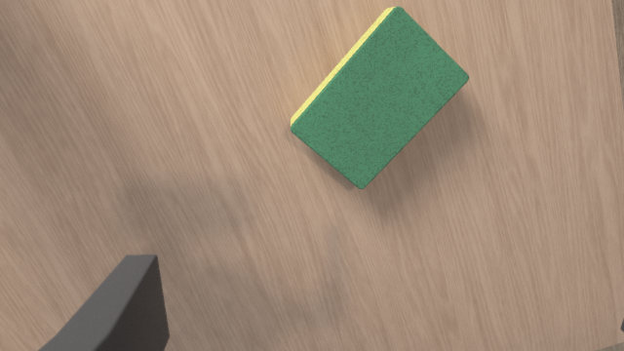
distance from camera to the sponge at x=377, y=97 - 28.5 cm
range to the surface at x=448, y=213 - 35.0 cm
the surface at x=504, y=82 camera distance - 31.7 cm
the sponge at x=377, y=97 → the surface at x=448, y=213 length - 12.4 cm
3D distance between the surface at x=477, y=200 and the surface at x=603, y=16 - 15.6 cm
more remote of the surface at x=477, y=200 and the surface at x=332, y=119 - The surface at x=477, y=200
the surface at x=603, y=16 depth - 30.5 cm
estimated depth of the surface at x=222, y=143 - 32.3 cm
